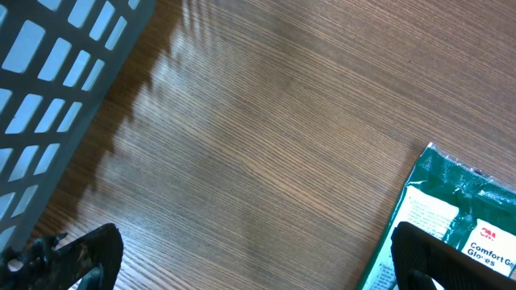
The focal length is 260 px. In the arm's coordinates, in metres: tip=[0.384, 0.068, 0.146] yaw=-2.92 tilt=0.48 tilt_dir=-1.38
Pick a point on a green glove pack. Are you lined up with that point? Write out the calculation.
Green glove pack: at (455, 202)
Where the gripper would land: (255, 184)
Error right in the picture ≈ 0.192 m
Error up in the picture ≈ -0.016 m
Picture right, in the arm's axes = (cos(yaw), sin(yaw)) = (cos(-2.92), sin(-2.92)) = (-0.976, -0.220)
Picture up, in the arm's axes = (-sin(yaw), cos(yaw)) = (0.220, -0.976)
Move = error right × picture right + error up × picture up = 0.192 × (-0.976, -0.220) + (-0.016) × (0.220, -0.976) = (-0.191, -0.027) m
New position = tip + move = (0.384, 0.068) + (-0.191, -0.027) = (0.193, 0.041) m
Length of the move = √((-0.191)² + (-0.027)²) = 0.193 m
Lined up (within 0.02 m)? 0.193 ≥ 0.02, so no
